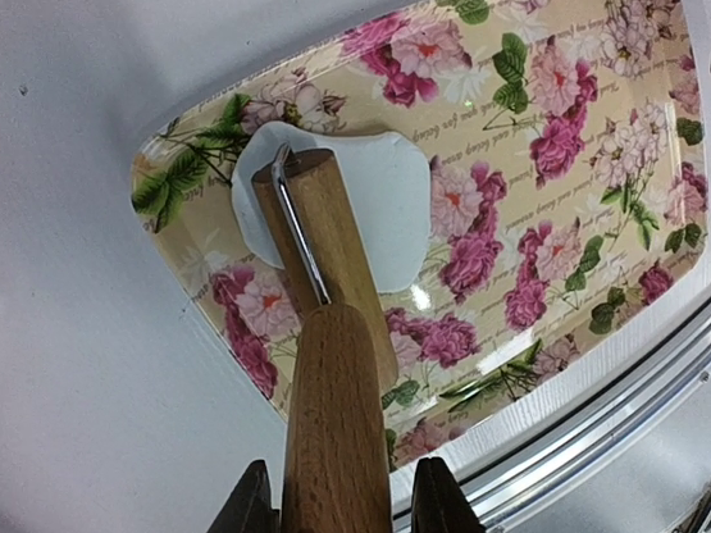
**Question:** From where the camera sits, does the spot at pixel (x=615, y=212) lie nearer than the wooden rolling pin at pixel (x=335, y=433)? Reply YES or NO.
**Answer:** NO

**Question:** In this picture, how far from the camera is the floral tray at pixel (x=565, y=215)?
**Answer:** It's roughly 21.1 centimeters from the lens.

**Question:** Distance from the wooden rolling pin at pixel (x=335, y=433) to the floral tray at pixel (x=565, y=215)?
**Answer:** Estimated: 17.7 centimeters.

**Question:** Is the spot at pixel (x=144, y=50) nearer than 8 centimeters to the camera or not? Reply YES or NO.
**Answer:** NO

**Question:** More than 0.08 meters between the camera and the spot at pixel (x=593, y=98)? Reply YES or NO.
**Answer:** YES

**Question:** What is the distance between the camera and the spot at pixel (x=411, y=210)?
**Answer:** Maybe 18.3 centimeters.

